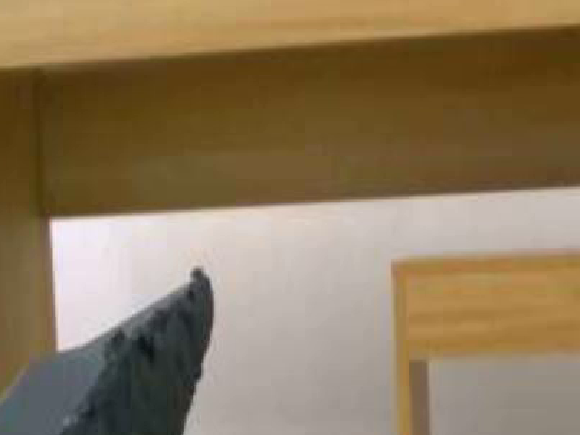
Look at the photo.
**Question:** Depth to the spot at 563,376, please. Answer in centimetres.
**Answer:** about 131 cm

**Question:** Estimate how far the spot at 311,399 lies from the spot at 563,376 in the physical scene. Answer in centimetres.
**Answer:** about 53 cm

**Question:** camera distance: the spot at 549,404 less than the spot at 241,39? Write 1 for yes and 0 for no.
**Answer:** 0

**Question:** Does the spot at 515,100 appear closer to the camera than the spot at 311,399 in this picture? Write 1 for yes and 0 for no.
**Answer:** 1

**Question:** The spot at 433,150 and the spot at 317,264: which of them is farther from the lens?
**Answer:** the spot at 317,264

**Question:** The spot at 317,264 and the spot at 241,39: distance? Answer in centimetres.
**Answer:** about 68 cm

